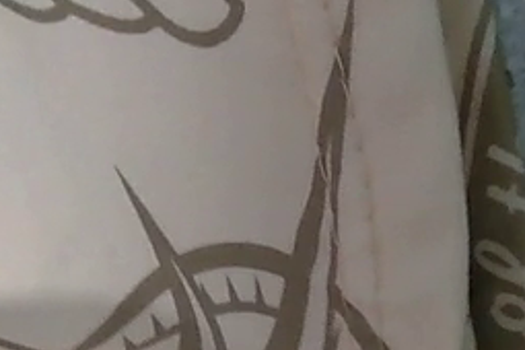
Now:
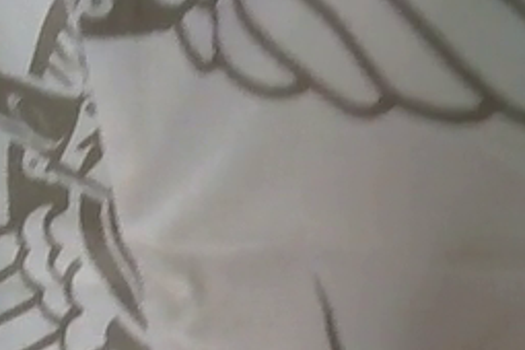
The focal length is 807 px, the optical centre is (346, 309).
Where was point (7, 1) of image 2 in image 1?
out of view
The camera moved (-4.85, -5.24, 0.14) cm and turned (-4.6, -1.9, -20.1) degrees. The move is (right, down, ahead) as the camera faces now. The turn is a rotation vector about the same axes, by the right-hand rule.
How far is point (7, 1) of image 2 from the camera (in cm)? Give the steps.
In image 1: out of view, so can't triangulate
Estimated depth ≈ 14.5 cm
